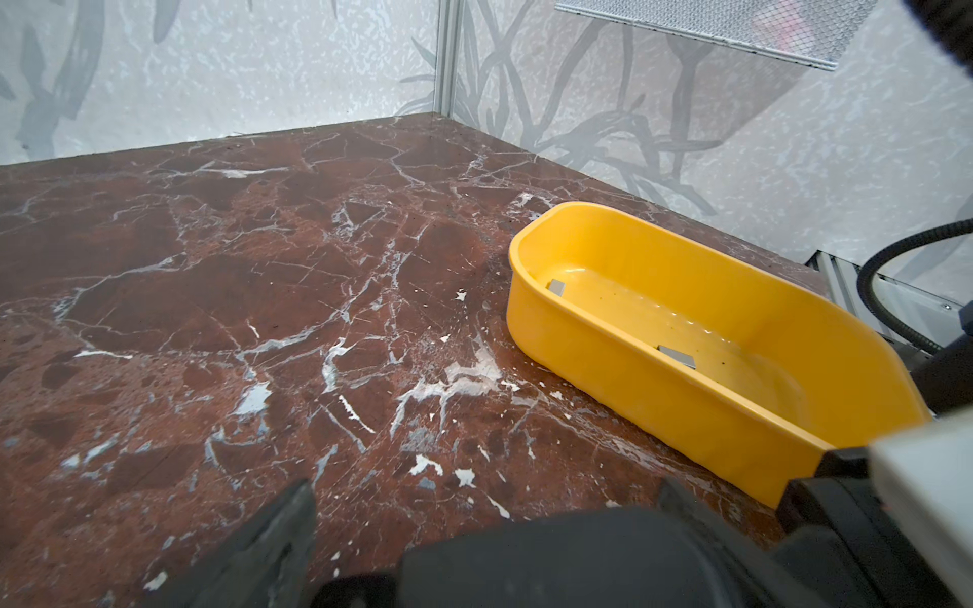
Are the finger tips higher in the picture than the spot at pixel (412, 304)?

no

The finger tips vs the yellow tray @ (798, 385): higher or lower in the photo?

lower

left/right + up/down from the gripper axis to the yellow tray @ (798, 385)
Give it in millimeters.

right 247 mm and down 85 mm

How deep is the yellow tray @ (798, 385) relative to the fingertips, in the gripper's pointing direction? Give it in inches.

5.7 in

